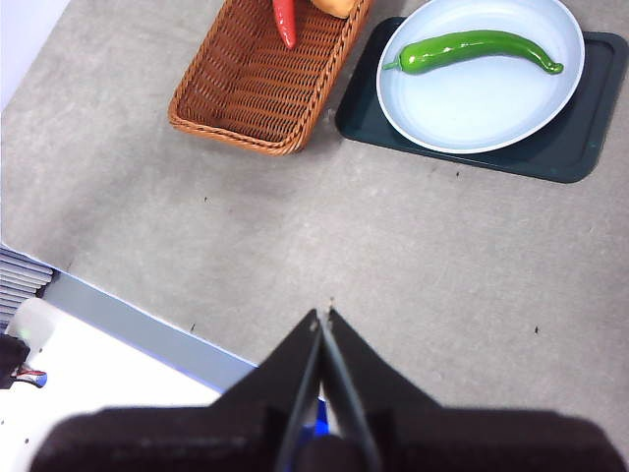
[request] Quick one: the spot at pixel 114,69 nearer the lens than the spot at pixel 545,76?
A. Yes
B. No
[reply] B
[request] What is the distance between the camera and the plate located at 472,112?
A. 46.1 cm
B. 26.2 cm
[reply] A
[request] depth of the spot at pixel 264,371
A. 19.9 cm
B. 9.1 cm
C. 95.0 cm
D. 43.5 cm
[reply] B
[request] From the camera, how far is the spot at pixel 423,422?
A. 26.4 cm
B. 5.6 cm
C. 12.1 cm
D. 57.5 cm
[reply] B
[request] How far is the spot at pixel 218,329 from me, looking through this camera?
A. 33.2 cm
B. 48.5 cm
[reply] B
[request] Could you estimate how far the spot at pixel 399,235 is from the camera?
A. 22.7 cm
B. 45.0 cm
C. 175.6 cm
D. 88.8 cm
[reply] B
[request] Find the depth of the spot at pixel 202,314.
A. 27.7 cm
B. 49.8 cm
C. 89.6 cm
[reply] B
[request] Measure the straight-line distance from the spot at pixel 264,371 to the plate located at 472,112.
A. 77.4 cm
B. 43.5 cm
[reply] B
